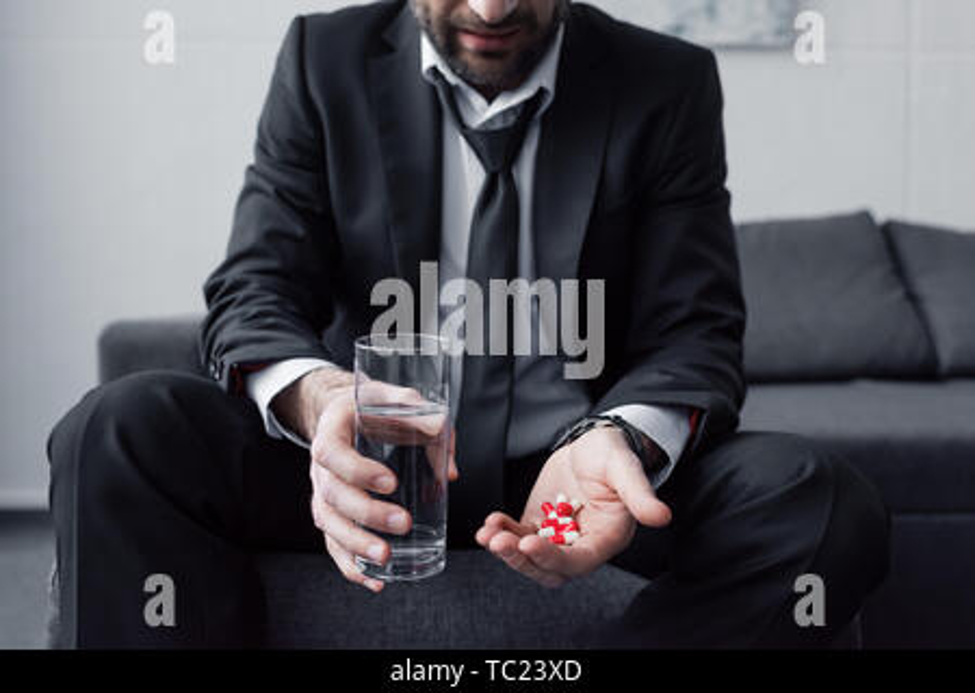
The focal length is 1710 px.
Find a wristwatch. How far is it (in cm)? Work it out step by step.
Position in the image: (631, 436)
Opposite edges: (573, 425), (666, 455)
Span in the image = √((666 - 573)² + (455 - 425)²) = 98 px
True span ≈ 7.8 cm
Depth = focal length × true span / span in the image = 1710 × 7.8 / 98 = 136.1 cm
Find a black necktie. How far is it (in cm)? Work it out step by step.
Position in the image: (488, 369)
Opposite edges: (466, 542), (523, 105)
Span in the image = √((523 - 466)² + (542 - 105)²) = 441 px
True span ≈ 38.4 cm
Depth = focal length × true span / span in the image = 1710 × 38.4 / 441 = 148.9 cm
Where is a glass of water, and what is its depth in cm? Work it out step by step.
Position in the image: (406, 442)
Opposite edges: (399, 334), (417, 579)
Span in the image = √((417 - 399)² + (579 - 334)²) = 246 px
True span ≈ 17.6 cm
Depth = focal length × true span / span in the image = 1710 × 17.6 / 246 = 122.3 cm
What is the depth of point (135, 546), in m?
1.267
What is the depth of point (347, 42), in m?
1.583
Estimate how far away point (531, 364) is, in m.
1.524
